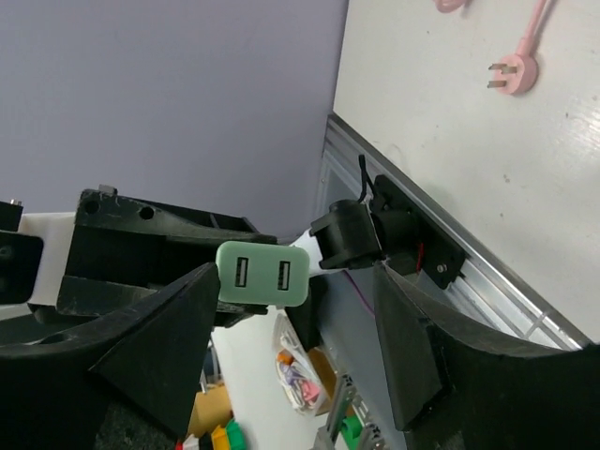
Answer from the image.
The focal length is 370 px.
> I'm wondering how far the green plug at 262,274 is from the pink wall plug at 511,70. Give it in m. Digits only.
0.319
> camera to the green plug at 262,274 distance pls
Give it in m. Digits only.
0.156
> Along the viewing direction, how far away is the spot at 69,320? Give it in m. Digits only.
0.227
> Tell me the distance between the camera and the pink wall plug at 511,70. Give it in m. Digits only.
0.337
> Does the spot at 163,234 fall at a range of less than 0.086 meters from the camera? Reply YES or NO.
NO
> Please tell me whether the spot at 40,268 or the spot at 253,142 is farther from the camera.
spot at 253,142
